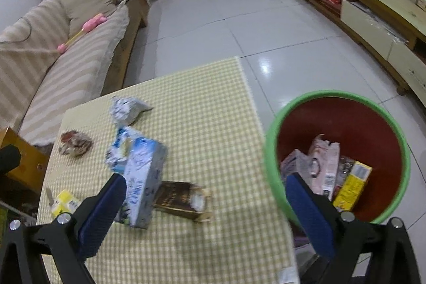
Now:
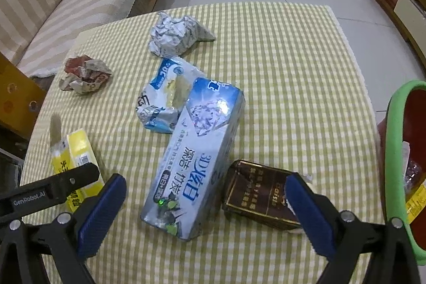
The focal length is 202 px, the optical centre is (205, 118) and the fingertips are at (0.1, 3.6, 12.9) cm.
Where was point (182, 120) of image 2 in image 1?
[128, 163]
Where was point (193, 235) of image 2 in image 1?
[139, 224]
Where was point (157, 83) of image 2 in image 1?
[117, 144]
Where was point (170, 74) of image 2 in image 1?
[123, 138]
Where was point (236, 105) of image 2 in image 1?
[155, 150]
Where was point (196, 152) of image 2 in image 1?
[136, 178]
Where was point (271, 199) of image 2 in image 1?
[181, 200]
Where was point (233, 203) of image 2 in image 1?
[158, 204]
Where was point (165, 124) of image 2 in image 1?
[122, 167]
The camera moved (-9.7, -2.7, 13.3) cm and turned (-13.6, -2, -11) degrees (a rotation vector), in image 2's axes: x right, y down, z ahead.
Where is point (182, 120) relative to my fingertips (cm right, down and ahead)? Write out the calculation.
Match in image 1: (128, 163)
Lens distortion: too large to triangulate
Depth: about 18.4 cm
Right of the camera = (x - centre x) * depth / focal length = (182 - 205) * 18.4 / 202 = -2.1 cm
Down from the camera = (y - centre y) * depth / focal length = (120 - 118) * 18.4 / 202 = 0.2 cm
From the fingertips = (right, down, depth) - fingertips = (-2.1, 0.2, 18.4) - (0.1, 3.6, 12.9) = (-2.2, -3.4, 5.5) cm
Between the fingers? no
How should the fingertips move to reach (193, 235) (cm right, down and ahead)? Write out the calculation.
Match in image 1: (139, 224)
Lens distortion: too large to triangulate
Depth: about 15.3 cm
Right of the camera: about -1.0 cm
Down from the camera: about 10.1 cm
From the fingertips = (right, down, depth) - fingertips = (-1.0, 10.1, 15.3) - (0.1, 3.6, 12.9) = (-1.1, 6.5, 2.4) cm
Between the fingers? no
